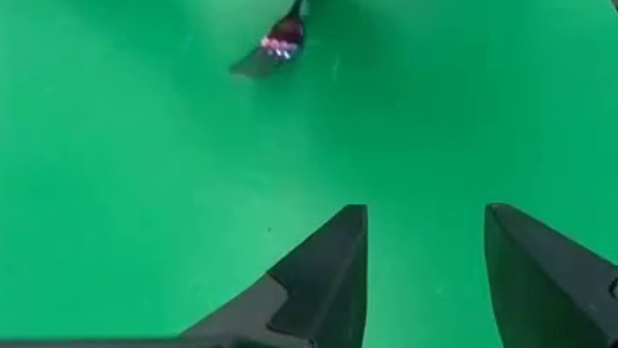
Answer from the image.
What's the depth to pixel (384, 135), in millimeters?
About 303 millimeters
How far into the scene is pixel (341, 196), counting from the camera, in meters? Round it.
About 0.29 meters
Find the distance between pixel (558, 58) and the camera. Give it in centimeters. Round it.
About 30 centimeters
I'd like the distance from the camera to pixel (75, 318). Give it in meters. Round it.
About 0.30 meters
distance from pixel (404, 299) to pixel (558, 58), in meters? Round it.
About 0.16 meters
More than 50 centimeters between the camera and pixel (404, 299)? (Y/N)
N
